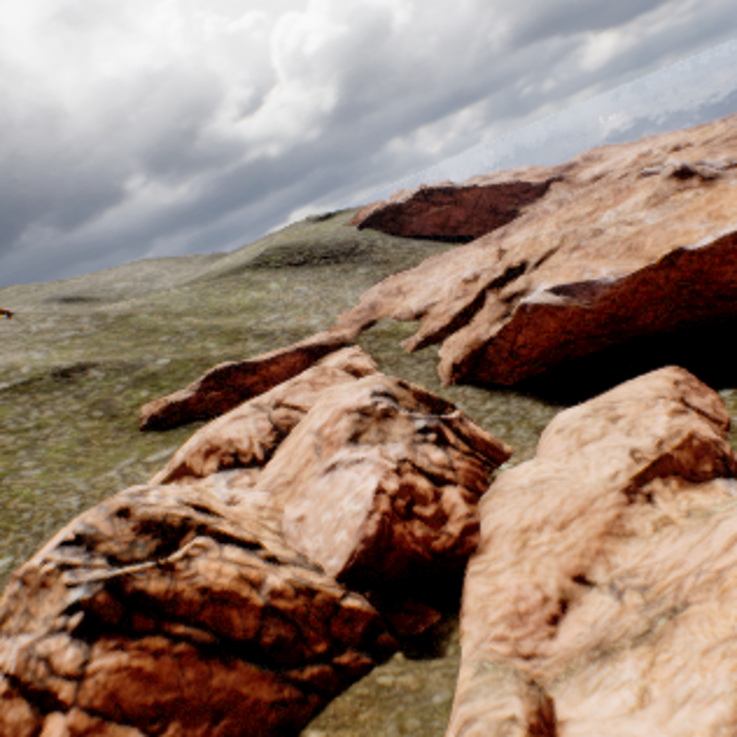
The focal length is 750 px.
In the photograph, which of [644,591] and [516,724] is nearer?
[516,724]

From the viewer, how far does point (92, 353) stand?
68.2 meters

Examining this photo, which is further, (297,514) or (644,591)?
(297,514)

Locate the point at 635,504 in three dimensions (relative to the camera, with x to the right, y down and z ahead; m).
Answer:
(11.59, 5.87, 32.47)

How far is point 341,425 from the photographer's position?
38.9 metres

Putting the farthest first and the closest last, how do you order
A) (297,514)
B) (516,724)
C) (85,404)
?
1. (85,404)
2. (297,514)
3. (516,724)

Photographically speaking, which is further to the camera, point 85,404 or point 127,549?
point 85,404

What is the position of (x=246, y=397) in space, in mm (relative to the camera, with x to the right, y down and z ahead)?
(-9093, 2075, 55894)

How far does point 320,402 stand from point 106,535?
53.6 ft

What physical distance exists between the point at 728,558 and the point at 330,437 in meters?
20.0

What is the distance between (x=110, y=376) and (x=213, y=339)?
989cm

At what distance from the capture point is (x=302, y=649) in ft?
92.9

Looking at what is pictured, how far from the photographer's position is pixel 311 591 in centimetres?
2997

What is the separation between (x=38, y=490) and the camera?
1790 inches

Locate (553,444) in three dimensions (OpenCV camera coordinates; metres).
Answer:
(9.72, 3.91, 39.14)

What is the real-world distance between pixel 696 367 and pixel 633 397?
1062 centimetres

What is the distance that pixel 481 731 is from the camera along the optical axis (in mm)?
22957

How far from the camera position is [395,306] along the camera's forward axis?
68754 mm

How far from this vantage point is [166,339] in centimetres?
7007

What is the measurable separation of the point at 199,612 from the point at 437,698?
9035mm

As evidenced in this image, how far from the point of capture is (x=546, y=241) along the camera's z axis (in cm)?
6236

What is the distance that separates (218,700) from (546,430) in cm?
2468

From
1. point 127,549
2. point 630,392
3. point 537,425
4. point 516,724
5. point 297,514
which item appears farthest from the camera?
point 537,425
